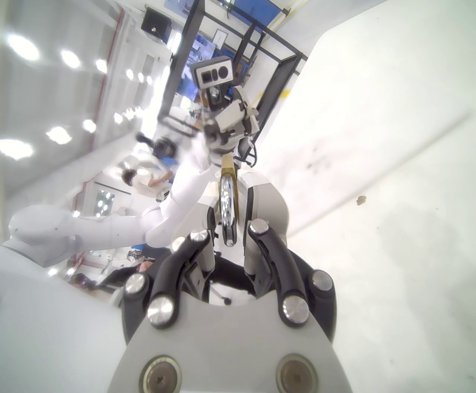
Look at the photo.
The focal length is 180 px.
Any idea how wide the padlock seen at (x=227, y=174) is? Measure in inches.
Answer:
0.5
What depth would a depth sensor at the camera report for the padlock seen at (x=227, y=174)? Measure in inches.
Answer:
4.7
